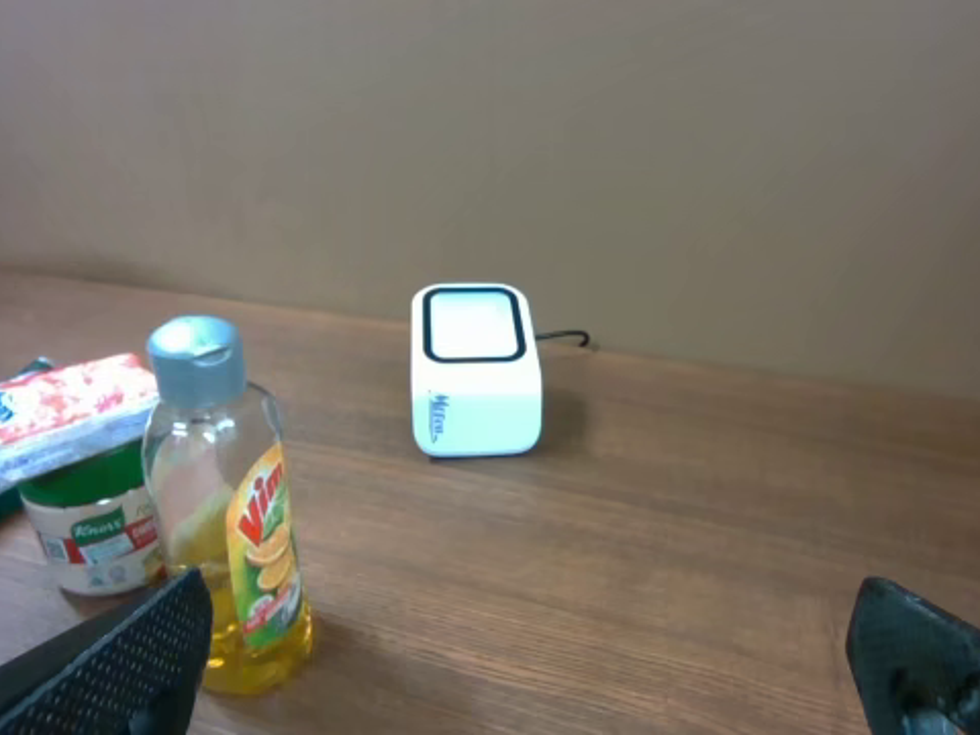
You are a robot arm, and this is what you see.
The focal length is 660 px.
**Question:** Before grasping the bottle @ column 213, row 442, should you move the gripper right? True or false?
**Answer:** False.

**Question:** Estimate how far the jar sits to the left or right of the gripper tips. I need it in cm. Number only. Count left as positive.
**Answer:** +20.6

**Question:** How far forward until the jaws are level with the jar? I need it in cm. Number only.
**Answer:** 17.8

